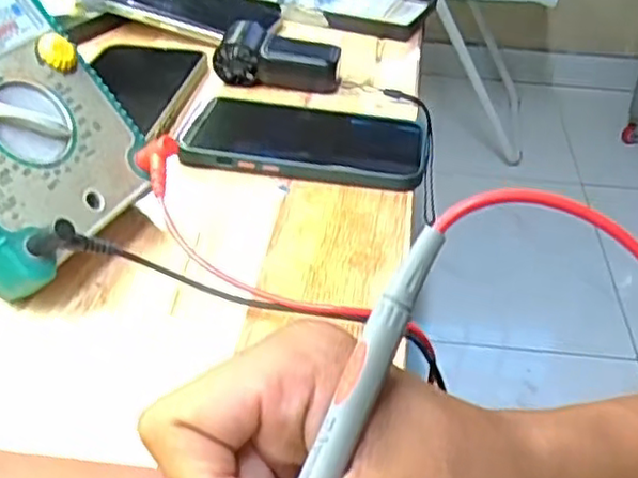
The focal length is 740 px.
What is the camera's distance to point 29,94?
346 millimetres

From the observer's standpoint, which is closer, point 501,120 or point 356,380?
point 356,380

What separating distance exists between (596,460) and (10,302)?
257 millimetres

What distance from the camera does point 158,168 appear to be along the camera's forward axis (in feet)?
1.199

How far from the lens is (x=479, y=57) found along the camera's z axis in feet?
8.235

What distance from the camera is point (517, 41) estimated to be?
2404mm

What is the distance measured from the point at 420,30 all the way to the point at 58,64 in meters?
0.357

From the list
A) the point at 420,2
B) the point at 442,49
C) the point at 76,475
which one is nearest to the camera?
the point at 76,475

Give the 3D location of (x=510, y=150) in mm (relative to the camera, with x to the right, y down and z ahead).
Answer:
(543, -252, 2089)

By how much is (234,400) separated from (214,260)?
24.7 cm

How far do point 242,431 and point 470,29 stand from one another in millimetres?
2449

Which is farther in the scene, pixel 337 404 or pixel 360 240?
pixel 360 240

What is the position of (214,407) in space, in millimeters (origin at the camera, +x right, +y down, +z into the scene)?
(-27, 43, 188)

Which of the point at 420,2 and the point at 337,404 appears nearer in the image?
the point at 337,404

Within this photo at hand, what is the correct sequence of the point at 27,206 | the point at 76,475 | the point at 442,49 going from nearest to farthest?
the point at 76,475, the point at 27,206, the point at 442,49

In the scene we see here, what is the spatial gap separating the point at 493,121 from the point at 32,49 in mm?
1869

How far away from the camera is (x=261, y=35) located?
53.6cm

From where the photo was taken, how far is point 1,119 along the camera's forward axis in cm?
33.2

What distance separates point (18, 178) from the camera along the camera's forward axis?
0.327 m

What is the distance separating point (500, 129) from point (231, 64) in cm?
170.8

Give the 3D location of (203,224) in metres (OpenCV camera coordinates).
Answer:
(-0.070, -0.009, 0.450)

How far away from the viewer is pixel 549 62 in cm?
244.2

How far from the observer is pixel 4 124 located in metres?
0.332
